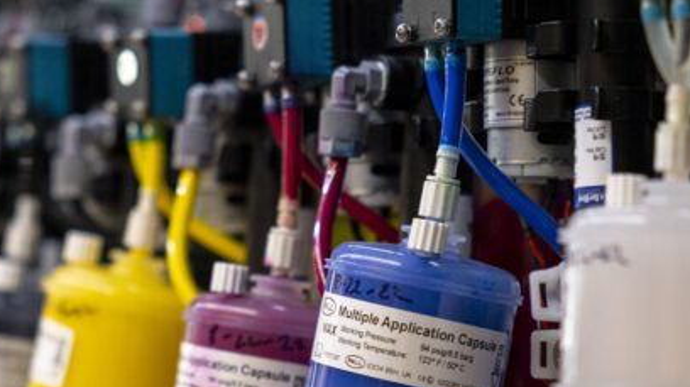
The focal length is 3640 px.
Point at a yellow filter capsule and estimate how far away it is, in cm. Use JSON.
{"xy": [105, 354], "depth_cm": 133.2}
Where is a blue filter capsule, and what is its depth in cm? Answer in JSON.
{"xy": [411, 354], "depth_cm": 116.6}
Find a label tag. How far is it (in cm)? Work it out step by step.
Location: (411, 347)
Endpoints: (320, 327), (503, 369)
Span in pixels = √((503 − 320)² + (369 − 327)²) = 188 px
Physical span ≈ 6.0 cm
Depth = focal length × physical span / span in pixels = 3640 × 6.0 / 188 = 116.2 cm
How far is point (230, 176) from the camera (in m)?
1.358
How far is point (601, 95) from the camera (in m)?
1.174
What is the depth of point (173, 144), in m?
1.361
